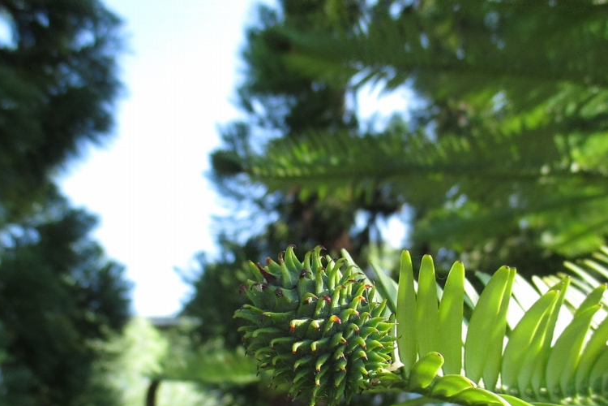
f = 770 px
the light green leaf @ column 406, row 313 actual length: 0.020 m
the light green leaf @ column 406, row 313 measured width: 0.003 m
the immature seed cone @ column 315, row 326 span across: 0.027 m
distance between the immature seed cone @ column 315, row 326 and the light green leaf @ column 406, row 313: 0.017 m
